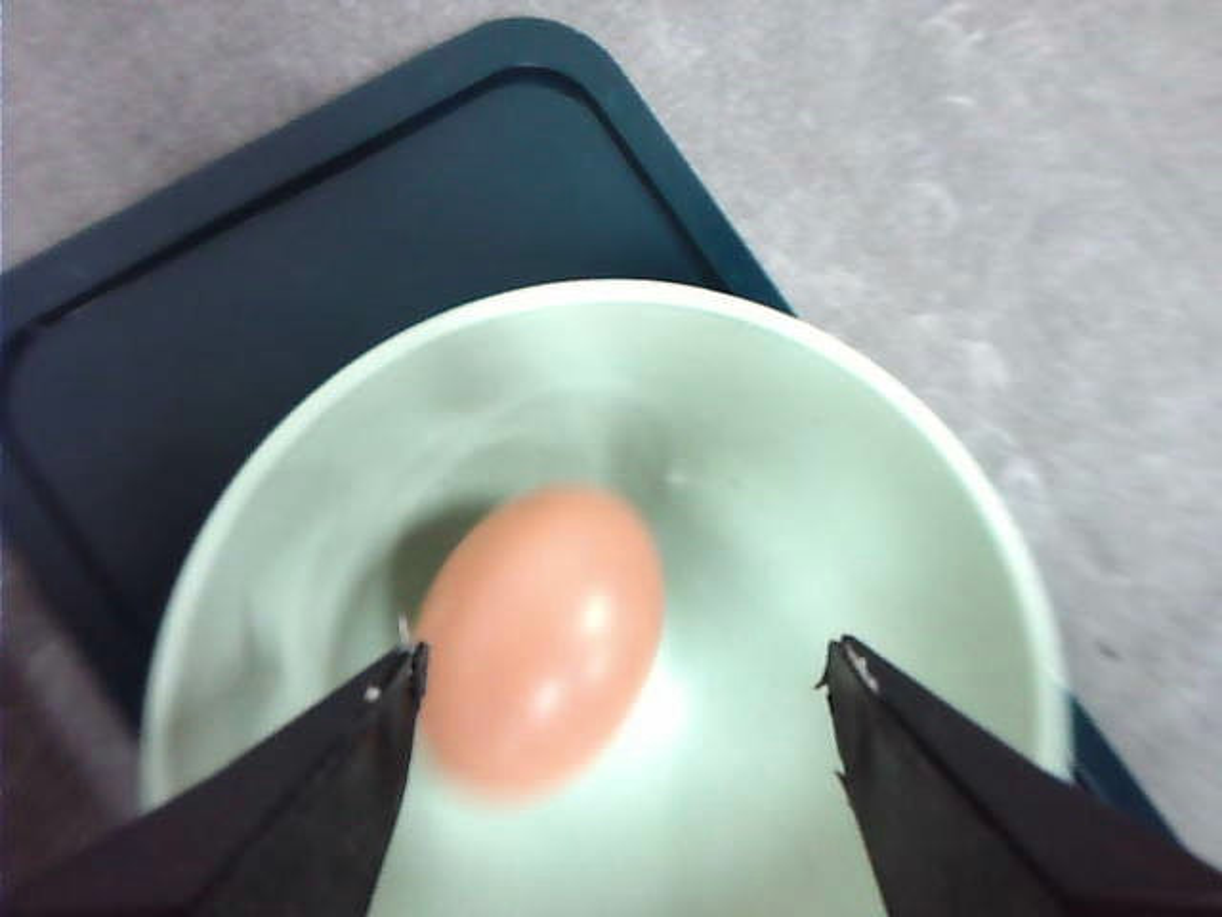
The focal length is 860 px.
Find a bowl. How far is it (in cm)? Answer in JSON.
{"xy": [812, 505], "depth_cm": 17.1}
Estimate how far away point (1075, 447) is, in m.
0.217
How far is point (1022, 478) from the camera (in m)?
0.214
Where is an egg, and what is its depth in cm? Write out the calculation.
Position in the image: (541, 612)
Endpoints: (463, 782), (608, 491)
Size in pixels = √((608 − 463)² + (782 − 491)²) = 325 px
True size ≈ 5.9 cm
Distance from the camera = focal length × true size ÷ size in pixels = 860 × 5.9 ÷ 325 = 15.6 cm
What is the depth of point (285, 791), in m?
0.086
